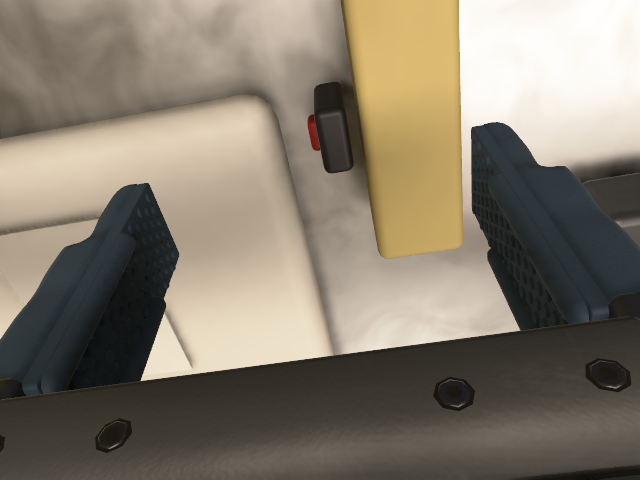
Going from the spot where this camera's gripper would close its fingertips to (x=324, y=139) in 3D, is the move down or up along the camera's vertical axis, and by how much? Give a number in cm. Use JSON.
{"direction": "up", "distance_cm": 3.7}

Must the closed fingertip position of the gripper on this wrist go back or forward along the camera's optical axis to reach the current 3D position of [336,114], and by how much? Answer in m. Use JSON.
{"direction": "forward", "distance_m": 0.091}

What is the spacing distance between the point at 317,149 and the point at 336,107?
0.030 m

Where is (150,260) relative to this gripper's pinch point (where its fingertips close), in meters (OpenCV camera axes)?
(-0.046, 0.019, -0.011)

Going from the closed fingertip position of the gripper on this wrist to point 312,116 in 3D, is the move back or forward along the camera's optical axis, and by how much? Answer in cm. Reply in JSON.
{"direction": "forward", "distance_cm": 11.0}

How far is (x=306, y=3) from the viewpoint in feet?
0.879

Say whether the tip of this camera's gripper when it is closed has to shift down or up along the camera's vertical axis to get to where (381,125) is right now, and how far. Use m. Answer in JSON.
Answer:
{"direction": "up", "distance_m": 0.042}

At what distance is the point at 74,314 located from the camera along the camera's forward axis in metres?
0.103

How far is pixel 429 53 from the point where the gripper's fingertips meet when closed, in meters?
0.113

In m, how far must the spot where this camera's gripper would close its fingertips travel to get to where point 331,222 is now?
0.197

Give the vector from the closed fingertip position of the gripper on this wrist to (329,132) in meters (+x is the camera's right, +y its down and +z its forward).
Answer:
(0.007, -0.040, 0.096)

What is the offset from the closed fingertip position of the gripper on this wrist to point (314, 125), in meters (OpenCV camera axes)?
(-0.001, -0.046, 0.107)

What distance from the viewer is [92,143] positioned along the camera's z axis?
279mm

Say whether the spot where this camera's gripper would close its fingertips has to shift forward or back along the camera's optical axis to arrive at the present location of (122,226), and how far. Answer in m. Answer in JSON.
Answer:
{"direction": "back", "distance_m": 0.023}

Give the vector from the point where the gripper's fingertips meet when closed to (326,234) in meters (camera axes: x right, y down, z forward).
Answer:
(0.007, 0.010, 0.202)

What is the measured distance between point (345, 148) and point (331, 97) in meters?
0.027

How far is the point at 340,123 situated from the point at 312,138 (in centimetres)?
2.3

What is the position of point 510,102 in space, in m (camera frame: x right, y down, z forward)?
(0.115, -0.083, 0.301)

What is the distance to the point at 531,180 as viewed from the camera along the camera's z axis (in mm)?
111

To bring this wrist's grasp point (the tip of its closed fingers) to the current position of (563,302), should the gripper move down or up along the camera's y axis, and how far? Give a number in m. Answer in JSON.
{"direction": "down", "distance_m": 0.024}
